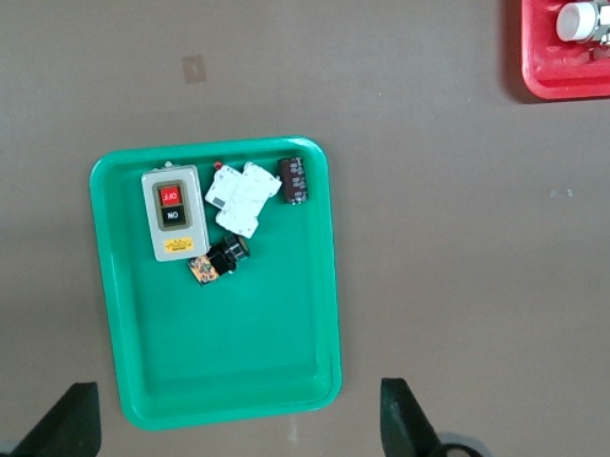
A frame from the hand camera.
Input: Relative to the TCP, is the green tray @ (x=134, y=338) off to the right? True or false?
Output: false
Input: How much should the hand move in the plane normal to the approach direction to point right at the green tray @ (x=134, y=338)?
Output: left by 15.4 centimetres / down by 12.5 centimetres
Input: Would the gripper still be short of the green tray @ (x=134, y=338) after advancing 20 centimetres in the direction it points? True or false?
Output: true
